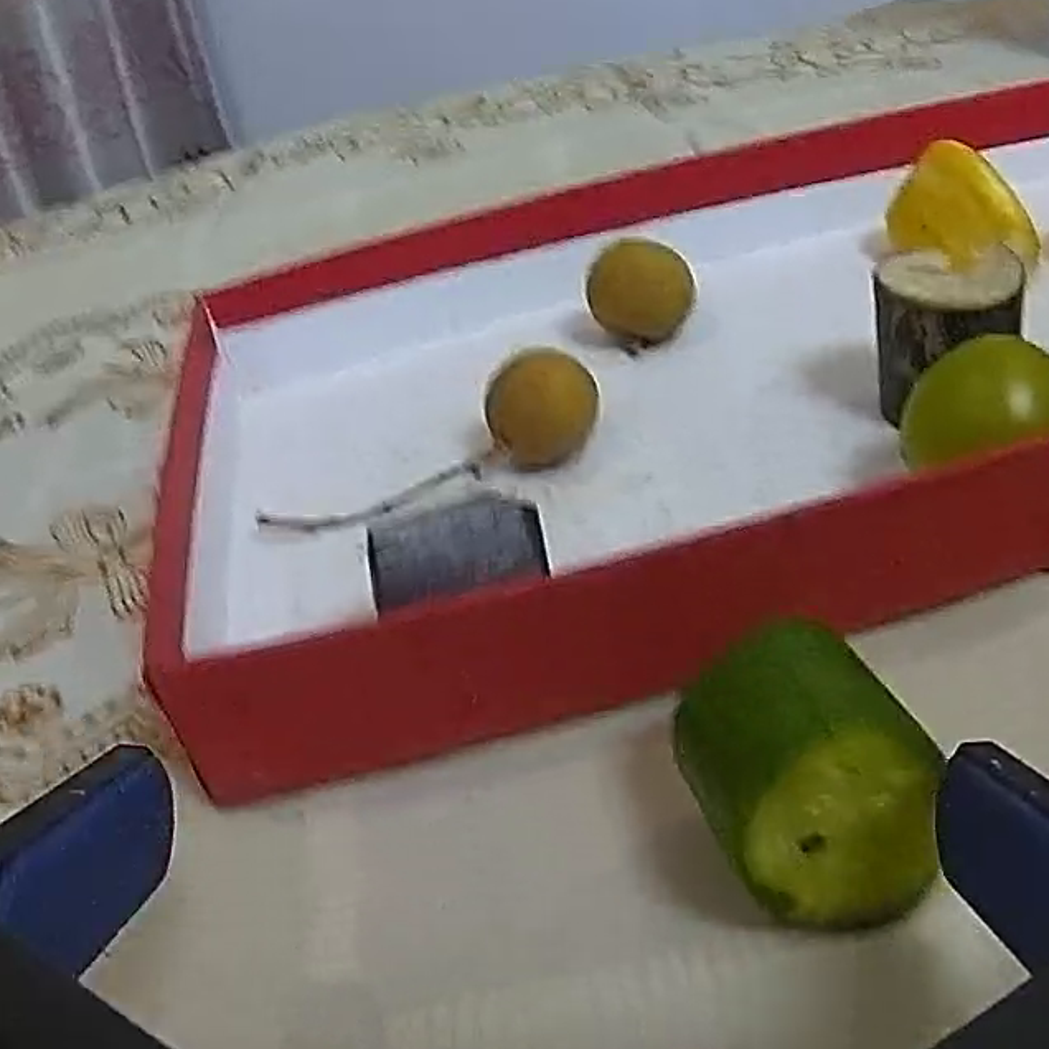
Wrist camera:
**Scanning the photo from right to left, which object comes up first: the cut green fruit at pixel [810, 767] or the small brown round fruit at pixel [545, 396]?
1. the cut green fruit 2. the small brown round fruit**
1

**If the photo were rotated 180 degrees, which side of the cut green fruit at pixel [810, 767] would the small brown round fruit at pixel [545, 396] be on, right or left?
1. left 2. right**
2

